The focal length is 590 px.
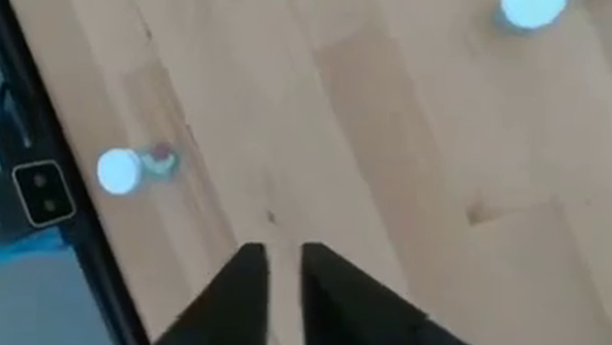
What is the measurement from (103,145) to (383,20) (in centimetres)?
20.9

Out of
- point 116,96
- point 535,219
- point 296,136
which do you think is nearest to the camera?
point 535,219

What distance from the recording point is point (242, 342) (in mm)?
65

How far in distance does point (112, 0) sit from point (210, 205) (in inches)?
6.05

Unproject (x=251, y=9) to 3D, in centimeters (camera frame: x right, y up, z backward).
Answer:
(-3.5, 10.1, -35.8)

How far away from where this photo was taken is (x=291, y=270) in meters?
0.378

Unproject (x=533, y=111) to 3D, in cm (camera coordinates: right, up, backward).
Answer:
(12.1, 3.3, -32.9)

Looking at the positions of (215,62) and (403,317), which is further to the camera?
(215,62)

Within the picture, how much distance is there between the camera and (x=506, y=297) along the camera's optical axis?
348mm

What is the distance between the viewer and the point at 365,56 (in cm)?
34.6

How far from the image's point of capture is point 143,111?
0.388m

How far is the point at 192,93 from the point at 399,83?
0.133 metres

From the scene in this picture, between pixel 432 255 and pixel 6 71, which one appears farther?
pixel 6 71

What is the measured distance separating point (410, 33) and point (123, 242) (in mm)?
241

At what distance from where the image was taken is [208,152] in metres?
0.380

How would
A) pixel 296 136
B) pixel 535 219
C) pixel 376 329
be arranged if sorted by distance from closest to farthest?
pixel 376 329
pixel 535 219
pixel 296 136

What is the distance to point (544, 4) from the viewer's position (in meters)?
0.263

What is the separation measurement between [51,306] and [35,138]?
88.2cm

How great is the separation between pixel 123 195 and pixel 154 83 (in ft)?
0.274

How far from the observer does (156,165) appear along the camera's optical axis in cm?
37.0

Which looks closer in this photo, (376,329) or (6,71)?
(376,329)

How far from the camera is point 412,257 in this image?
358 mm

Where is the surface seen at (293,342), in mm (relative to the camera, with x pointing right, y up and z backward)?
(-10, -111, -386)
